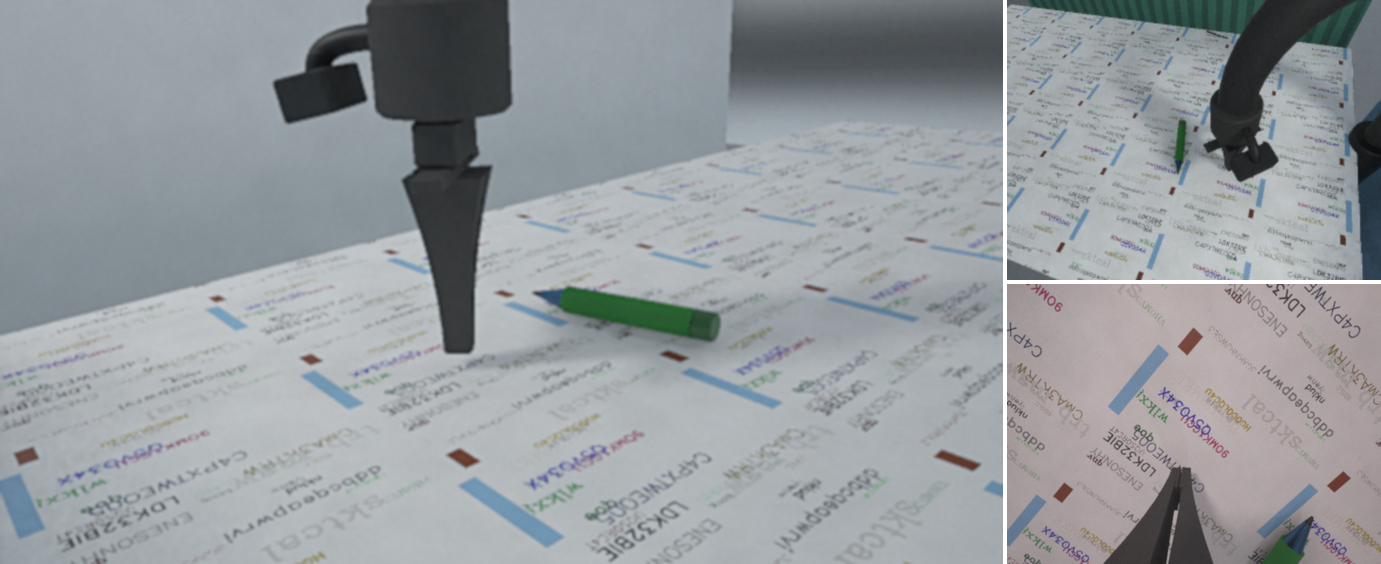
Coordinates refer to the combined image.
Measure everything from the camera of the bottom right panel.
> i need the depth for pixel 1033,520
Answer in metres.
Roughly 0.163 metres from the viewpoint.
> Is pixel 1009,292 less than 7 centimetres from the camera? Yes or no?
No.
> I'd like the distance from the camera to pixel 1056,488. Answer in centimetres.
Roughly 15.7 centimetres.
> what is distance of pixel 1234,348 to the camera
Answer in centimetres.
It's about 13.4 centimetres away.
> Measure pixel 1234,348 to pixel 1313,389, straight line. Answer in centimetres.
Approximately 6.3 centimetres.
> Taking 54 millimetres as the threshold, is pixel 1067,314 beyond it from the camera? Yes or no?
Yes.
